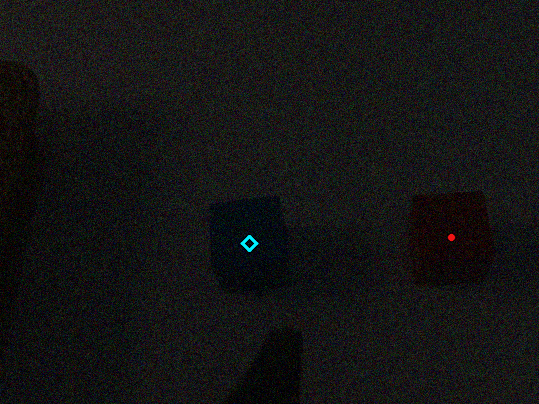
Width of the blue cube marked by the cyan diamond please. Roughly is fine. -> about 49 millimetres
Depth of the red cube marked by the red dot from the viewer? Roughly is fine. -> about 396 millimetres
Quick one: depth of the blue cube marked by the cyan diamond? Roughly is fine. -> about 401 millimetres
